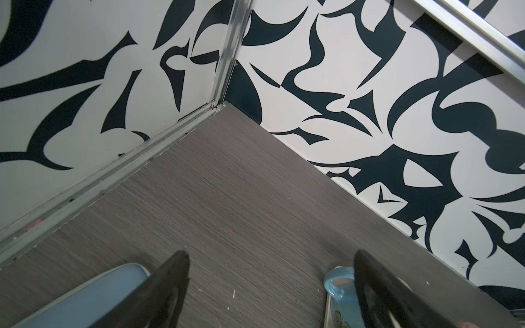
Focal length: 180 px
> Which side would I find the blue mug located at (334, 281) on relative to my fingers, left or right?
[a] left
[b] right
b
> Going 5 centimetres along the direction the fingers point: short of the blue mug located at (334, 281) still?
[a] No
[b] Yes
b
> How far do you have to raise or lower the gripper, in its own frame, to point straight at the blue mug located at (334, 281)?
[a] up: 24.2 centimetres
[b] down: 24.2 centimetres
b
